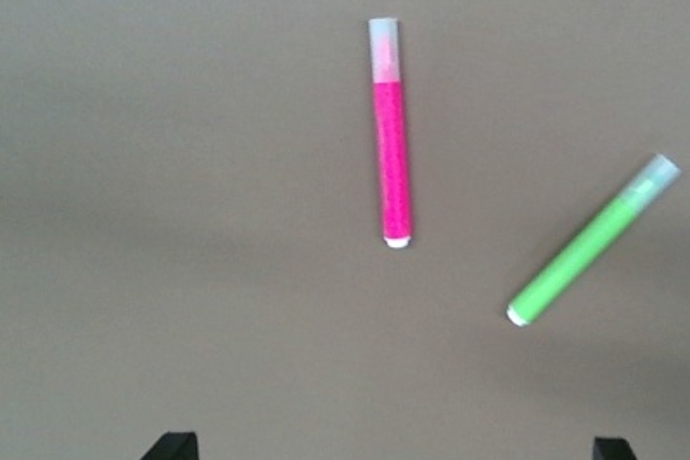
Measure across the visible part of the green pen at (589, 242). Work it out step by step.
True span ≈ 13.3 cm
Opposite edges: (511, 321), (671, 161)
Span in pixels = √((671 - 511)² + (321 - 161)²) = 226 px
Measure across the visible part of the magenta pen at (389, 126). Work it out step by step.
True span ≈ 13.1 cm
Opposite edges: (382, 20), (398, 247)
Span in pixels = √((398 - 382)² + (247 - 20)²) = 228 px
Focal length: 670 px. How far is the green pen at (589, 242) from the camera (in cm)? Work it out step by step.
Distance = focal length · true span / span in pixels = 670 · 13.3 / 226 = 39.4 cm
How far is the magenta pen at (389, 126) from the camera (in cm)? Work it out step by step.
Distance = focal length · true span / span in pixels = 670 · 13.1 / 228 = 38.5 cm
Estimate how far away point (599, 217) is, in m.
0.391
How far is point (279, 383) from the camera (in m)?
0.441
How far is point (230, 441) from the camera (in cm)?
45.4
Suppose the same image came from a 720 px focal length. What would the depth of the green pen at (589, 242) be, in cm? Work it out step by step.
Distance = focal length · true span / span in pixels = 720 · 13.3 / 226 = 42.4 cm
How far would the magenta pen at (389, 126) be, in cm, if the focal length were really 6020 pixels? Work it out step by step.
Distance = focal length · true span / span in pixels = 6020 · 13.1 / 228 = 345.9 cm
